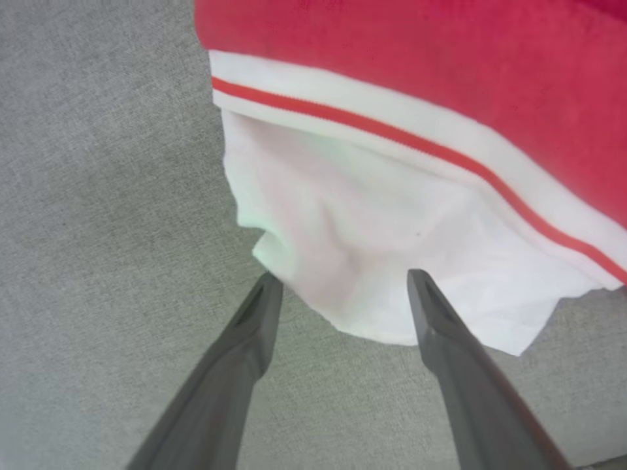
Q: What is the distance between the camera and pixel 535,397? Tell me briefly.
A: Measured from the camera, pixel 535,397 is 14.7 centimetres away.
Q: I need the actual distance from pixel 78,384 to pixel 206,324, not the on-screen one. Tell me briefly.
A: From pixel 78,384 to pixel 206,324 it is 9.6 centimetres.
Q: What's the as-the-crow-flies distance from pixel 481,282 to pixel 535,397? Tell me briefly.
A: From pixel 481,282 to pixel 535,397 it is 8.4 centimetres.
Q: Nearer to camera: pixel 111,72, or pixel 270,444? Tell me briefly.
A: Comparing how far pixel 111,72 and pixel 270,444 are from the camera, the nearer is pixel 111,72.
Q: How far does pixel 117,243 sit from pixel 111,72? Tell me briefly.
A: The vector from pixel 111,72 to pixel 117,243 has a length of 7.4 centimetres.
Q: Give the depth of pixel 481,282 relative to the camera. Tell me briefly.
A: In this image, the depth of pixel 481,282 is roughly 11.9 centimetres.
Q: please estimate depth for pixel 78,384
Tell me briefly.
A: In camera coordinates, pixel 78,384 has a depth of 19.1 centimetres.
